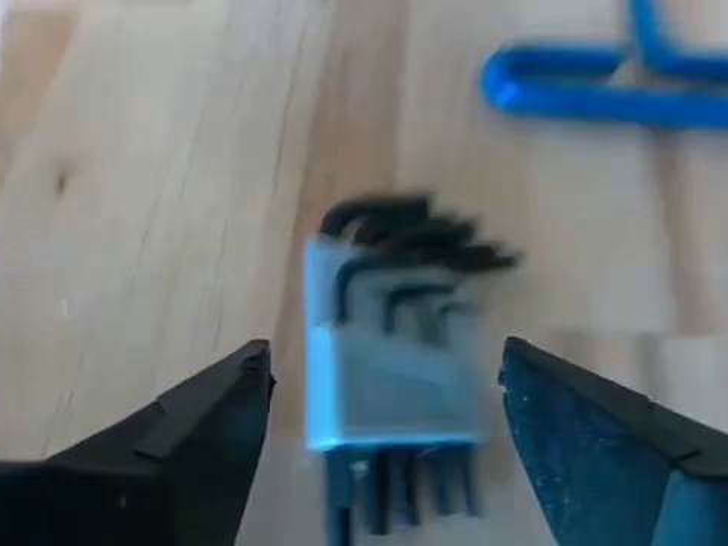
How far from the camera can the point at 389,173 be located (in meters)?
0.157

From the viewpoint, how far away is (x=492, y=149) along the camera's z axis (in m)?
0.159

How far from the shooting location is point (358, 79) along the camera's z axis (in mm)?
174

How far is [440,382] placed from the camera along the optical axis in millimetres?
119

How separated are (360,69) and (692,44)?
0.381ft

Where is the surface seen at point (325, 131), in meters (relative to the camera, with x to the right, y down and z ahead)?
(-0.013, -0.047, 0.165)

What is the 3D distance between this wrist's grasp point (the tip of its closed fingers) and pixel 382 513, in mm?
36

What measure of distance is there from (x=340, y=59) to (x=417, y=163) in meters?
0.053

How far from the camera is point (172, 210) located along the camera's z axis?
15.4 cm

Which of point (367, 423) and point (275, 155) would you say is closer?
point (367, 423)

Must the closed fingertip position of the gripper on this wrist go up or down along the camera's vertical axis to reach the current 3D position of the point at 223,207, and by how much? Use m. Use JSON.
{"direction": "up", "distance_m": 0.041}

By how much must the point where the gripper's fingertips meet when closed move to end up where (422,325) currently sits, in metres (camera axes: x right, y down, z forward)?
(0.008, -0.007, 0.016)

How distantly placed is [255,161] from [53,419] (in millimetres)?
95

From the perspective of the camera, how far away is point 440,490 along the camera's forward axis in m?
0.118

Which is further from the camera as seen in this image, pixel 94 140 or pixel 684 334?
pixel 94 140

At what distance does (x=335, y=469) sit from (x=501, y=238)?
79 millimetres

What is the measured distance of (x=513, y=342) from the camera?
0.107m

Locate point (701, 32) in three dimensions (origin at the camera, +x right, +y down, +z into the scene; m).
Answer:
(0.119, -0.085, 0.177)

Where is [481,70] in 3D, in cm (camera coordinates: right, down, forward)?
(4.1, -7.0, 17.2)

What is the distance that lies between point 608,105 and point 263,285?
12.2 centimetres

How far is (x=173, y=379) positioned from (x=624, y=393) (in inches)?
4.23

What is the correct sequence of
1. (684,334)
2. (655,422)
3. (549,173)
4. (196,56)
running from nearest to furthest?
(655,422) < (684,334) < (549,173) < (196,56)

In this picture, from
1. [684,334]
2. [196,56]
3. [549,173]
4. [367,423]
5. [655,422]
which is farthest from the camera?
[196,56]

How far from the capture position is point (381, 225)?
0.467 feet

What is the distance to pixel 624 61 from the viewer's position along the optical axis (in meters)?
0.172

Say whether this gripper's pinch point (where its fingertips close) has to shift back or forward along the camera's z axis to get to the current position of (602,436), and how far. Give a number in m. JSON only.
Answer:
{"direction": "back", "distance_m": 0.038}
